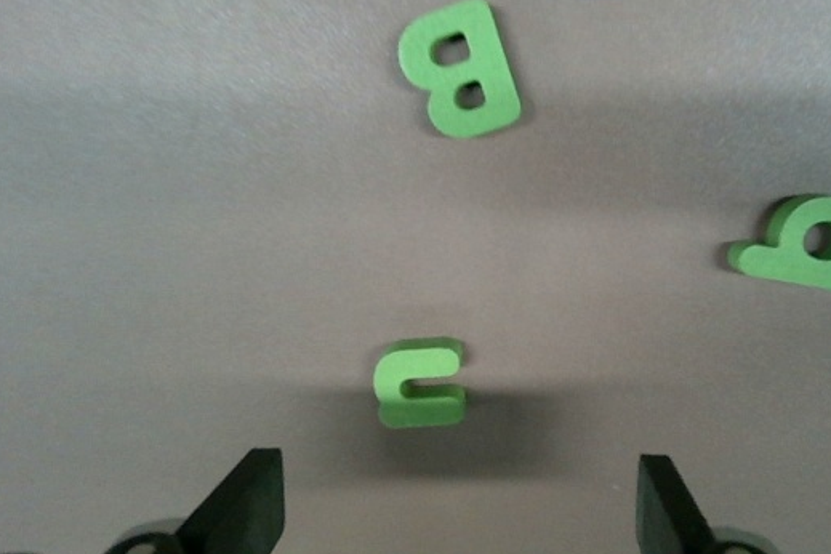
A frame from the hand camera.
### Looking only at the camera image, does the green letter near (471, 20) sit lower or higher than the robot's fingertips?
higher

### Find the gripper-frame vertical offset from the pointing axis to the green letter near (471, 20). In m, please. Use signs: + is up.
0.118

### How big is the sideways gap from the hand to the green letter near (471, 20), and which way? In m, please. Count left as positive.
-0.004

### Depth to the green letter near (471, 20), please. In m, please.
0.148

